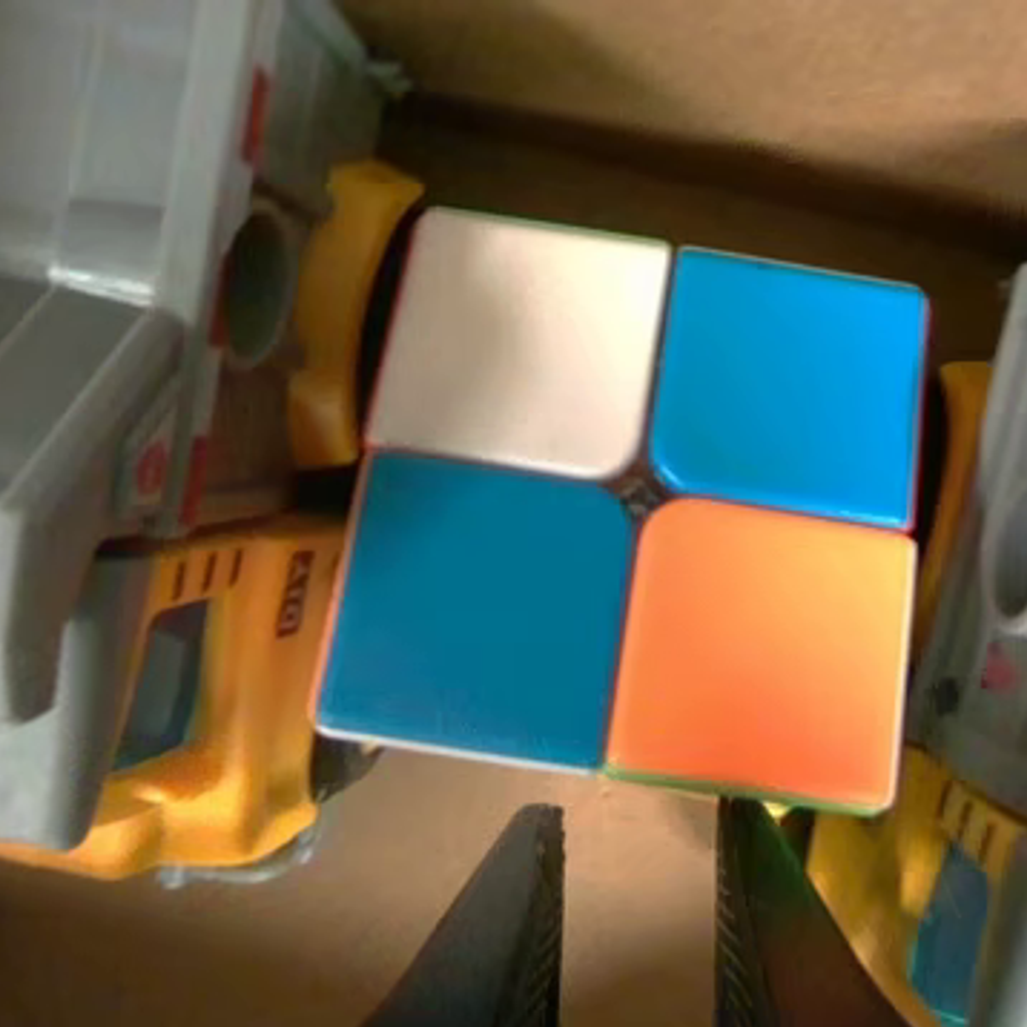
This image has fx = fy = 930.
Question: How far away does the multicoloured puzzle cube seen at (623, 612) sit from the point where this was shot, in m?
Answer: Around 0.092 meters.

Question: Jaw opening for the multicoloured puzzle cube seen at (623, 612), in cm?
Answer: Around 5.5 centimeters.

